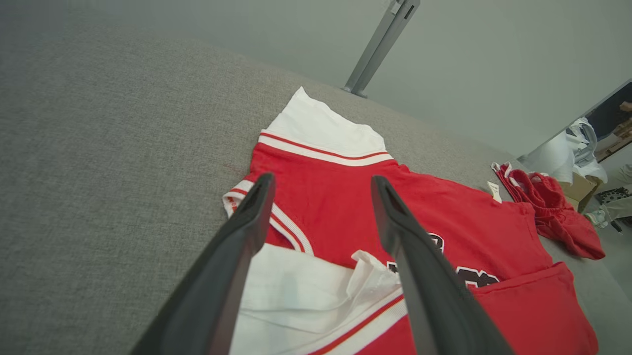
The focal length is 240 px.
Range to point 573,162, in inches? 41.5 in
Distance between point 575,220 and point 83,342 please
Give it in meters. 0.578 m
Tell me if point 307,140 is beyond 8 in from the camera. Yes
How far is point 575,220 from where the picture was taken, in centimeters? 36.2 cm
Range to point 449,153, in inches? 15.4 in
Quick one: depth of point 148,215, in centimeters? 15.4 cm
